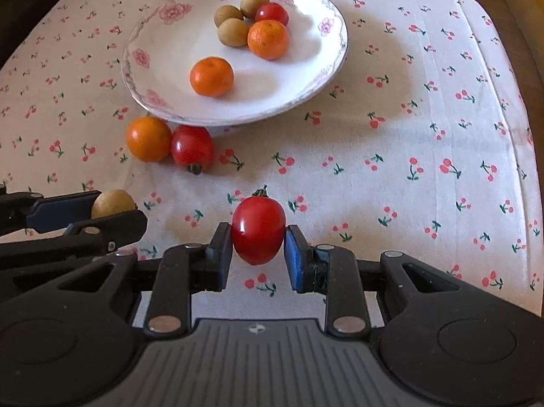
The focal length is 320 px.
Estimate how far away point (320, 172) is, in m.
0.21
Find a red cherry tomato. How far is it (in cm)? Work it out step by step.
Position in the image: (191, 142)
Edges: (190, 171), (195, 127)
Apparent size = √((195 − 190)² + (171 − 127)²) = 44 px
Physical size ≈ 2.9 cm
Depth = focal length × physical size ÷ apparent size = 320 × 2.9 ÷ 44 = 21.1 cm
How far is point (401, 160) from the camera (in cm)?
20.6
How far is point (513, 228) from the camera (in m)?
0.17
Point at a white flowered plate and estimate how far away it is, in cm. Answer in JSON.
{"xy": [177, 34], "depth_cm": 27.3}
